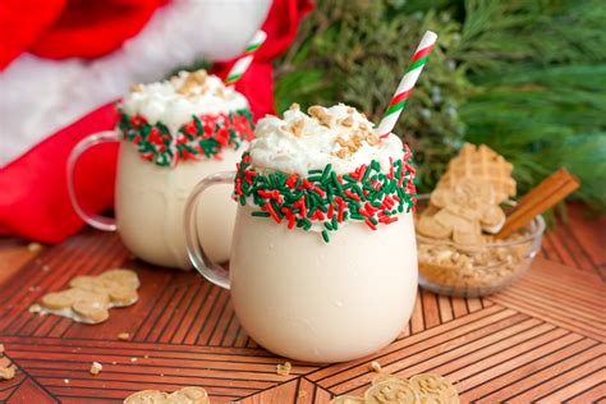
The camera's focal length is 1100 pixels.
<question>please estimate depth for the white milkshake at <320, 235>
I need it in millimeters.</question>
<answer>Roughly 540mm.</answer>
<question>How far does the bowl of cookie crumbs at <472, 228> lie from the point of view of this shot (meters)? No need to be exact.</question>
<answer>0.65m from the camera.</answer>
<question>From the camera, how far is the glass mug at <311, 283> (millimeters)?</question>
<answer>545mm, roughly.</answer>
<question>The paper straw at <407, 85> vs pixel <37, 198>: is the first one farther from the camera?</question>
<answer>no</answer>
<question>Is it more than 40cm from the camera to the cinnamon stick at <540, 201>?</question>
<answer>yes</answer>
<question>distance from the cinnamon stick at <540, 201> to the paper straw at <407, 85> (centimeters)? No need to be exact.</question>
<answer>approx 14cm</answer>
